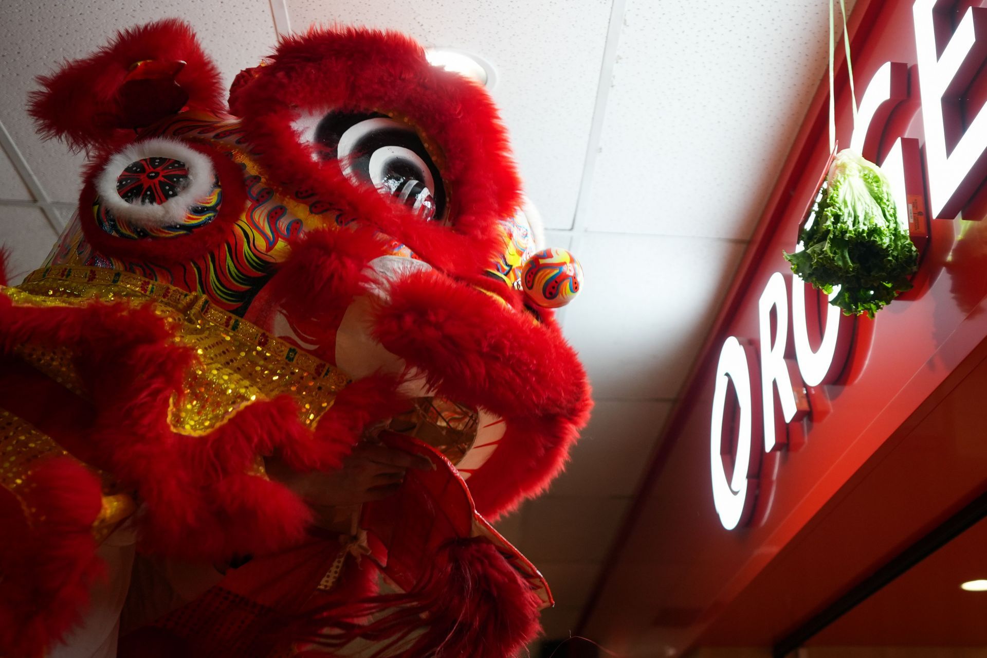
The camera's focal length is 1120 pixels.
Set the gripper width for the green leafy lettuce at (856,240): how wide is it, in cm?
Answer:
16.4 cm.
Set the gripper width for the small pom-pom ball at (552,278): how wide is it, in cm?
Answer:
7.0 cm.
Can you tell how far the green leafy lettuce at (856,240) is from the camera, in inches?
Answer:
57.5 in.
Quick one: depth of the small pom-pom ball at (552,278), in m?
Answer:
1.314 m.
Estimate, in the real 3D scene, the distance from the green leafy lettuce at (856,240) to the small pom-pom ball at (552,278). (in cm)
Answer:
43.3 cm.
